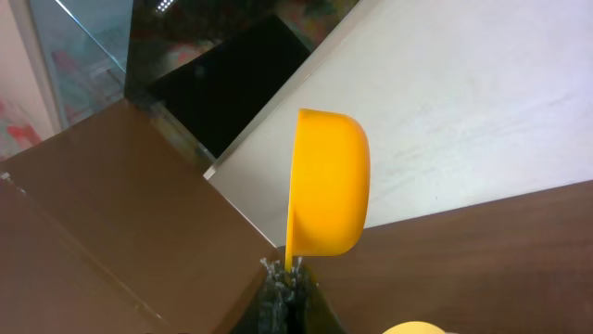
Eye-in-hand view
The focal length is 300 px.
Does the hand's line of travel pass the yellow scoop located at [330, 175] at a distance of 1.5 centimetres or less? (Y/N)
N

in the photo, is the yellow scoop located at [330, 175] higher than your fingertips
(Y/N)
Y.

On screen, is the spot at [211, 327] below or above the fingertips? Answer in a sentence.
The spot at [211, 327] appears below the fingertips in the picture.

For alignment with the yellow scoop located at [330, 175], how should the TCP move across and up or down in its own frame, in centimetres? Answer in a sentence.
Aligning the claw with the yellow scoop located at [330, 175] in the gripper's own frame takes 1.3 centimetres to the right and 2.5 centimetres up.

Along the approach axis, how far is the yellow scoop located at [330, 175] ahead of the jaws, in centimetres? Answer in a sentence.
The gripper's remaining advance to be level with the yellow scoop located at [330, 175] is 2.2 centimetres.

